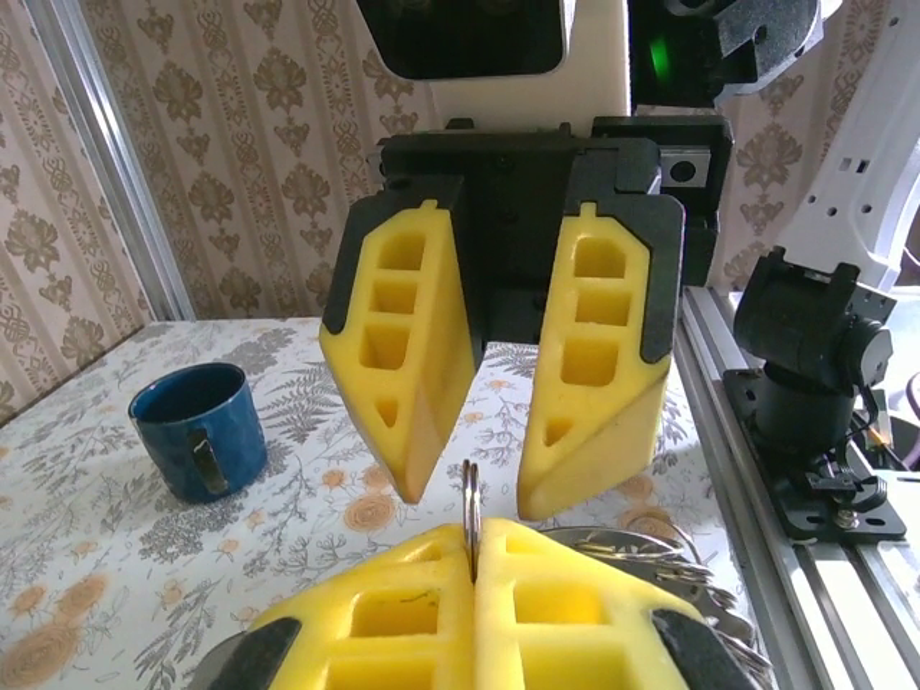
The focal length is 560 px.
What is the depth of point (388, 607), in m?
0.073
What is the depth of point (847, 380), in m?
0.358
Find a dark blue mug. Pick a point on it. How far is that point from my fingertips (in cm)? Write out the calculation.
Where the fingertips would meet: at (475, 550), depth: about 9.4 cm
Dark blue mug: at (196, 423), depth: about 40.9 cm
Forward = object depth - fingertip depth = 40.9 - 9.4 = 31.5 cm
Right of the fingertips: about -19.9 cm
Down from the fingertips: about 2.2 cm
Straight-line distance = sqrt(forward^2 + right^2 + down^2) = sqrt(31.5^2 + (-19.9)^2 + 2.2^2) = 37.3 cm
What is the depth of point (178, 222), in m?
0.790
